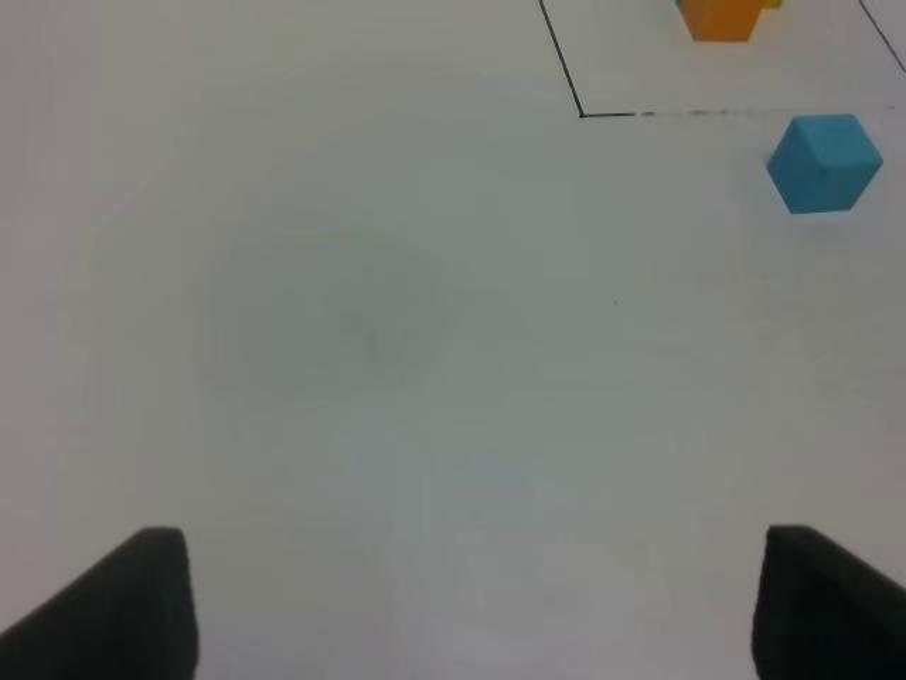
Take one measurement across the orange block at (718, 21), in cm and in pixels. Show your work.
Physical span ≈ 4.5 cm
Opposite edges: (685, 21), (756, 21)
Apparent span = 756 − 685 = 71 px
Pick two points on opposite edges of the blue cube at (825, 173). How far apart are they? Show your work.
Physical span ≈ 5.3 cm
Opposite edges: (822, 115), (828, 211)
Apparent span = √((828 − 822)² + (211 − 115)²) = 96 px
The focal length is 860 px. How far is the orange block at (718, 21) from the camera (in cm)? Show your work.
Depth = focal length × physical span ÷ apparent span = 860 × 4.5 ÷ 71 = 54.5 cm
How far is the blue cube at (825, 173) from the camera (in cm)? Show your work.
Depth = focal length × physical span ÷ apparent span = 860 × 5.3 ÷ 96 = 47.5 cm
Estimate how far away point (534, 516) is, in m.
0.37
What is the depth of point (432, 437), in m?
0.39
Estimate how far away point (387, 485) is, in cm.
37.4
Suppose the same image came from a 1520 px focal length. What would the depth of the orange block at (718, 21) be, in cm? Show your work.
Depth = focal length × physical span ÷ apparent span = 1520 × 4.5 ÷ 71 = 96.3 cm
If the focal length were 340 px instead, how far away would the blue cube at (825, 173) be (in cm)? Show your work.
Depth = focal length × physical span ÷ apparent span = 340 × 5.3 ÷ 96 = 18.8 cm
